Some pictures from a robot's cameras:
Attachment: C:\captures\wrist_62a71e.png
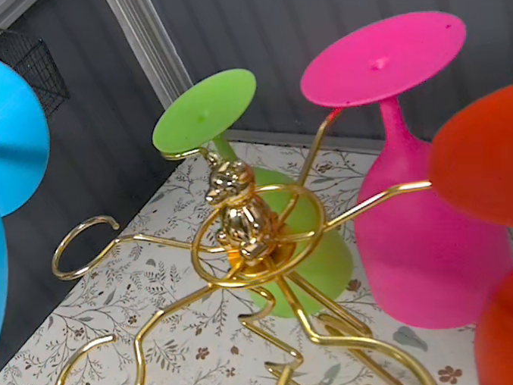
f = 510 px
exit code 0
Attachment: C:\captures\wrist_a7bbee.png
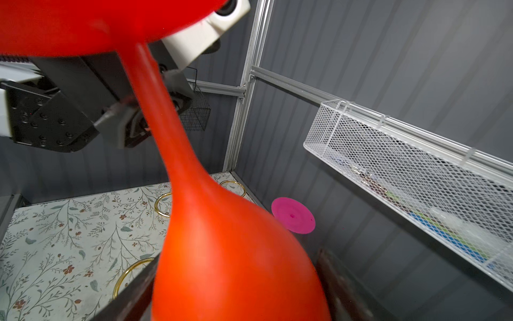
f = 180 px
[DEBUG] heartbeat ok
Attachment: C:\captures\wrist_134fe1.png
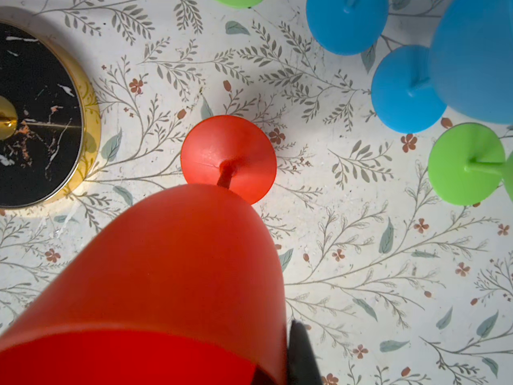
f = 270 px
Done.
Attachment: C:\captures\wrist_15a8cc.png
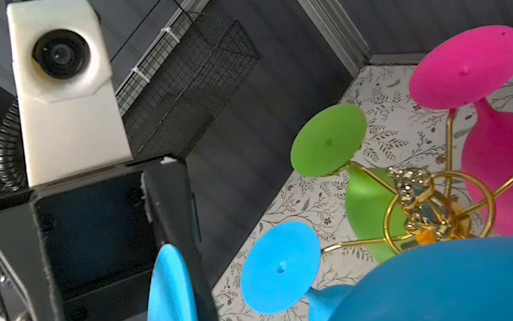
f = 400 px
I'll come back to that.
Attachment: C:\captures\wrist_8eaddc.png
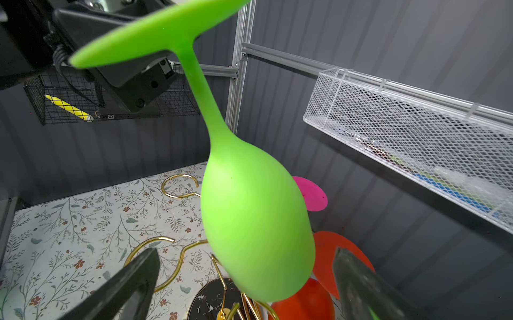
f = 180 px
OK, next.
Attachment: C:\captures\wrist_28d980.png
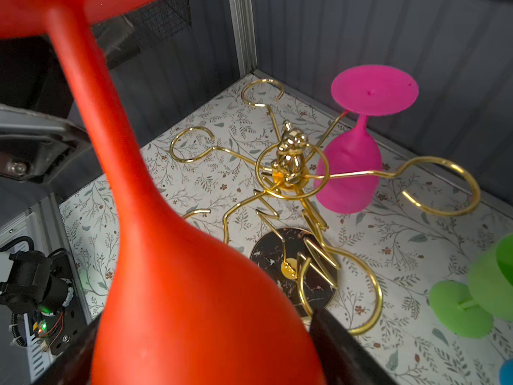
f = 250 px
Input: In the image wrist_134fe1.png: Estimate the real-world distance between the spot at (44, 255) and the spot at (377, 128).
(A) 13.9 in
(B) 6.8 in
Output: (A)
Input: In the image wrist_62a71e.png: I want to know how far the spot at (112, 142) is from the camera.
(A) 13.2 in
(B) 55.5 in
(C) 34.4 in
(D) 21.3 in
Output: (C)
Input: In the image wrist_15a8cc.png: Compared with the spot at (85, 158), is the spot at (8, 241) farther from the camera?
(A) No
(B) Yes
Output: (A)
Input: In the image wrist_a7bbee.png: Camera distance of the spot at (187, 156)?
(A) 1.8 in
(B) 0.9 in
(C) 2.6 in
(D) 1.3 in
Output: (C)
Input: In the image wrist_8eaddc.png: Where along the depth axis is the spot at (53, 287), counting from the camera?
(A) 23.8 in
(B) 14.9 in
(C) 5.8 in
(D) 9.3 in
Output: (B)
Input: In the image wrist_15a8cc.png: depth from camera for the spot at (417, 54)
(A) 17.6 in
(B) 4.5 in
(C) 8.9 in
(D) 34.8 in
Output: (D)
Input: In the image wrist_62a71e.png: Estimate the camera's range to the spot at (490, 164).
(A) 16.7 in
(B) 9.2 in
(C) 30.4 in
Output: (B)
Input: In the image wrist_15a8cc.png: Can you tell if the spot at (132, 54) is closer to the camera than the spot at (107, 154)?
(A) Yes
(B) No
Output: (B)
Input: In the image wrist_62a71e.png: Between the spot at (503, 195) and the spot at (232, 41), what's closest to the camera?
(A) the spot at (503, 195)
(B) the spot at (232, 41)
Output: (A)
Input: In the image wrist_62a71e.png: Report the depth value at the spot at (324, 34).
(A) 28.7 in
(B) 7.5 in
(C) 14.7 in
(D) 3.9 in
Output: (A)
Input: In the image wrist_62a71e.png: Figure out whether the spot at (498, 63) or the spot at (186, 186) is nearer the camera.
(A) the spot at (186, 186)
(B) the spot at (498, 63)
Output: (B)
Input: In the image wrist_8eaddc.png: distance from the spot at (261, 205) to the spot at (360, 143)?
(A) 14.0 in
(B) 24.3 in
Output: (A)
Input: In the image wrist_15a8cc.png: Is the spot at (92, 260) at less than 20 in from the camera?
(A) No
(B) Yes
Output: (B)
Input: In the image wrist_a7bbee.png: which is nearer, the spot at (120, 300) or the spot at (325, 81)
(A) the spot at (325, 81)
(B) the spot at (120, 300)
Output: (B)
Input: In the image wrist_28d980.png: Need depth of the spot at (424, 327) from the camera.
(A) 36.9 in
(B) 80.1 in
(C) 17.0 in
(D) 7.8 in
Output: (C)
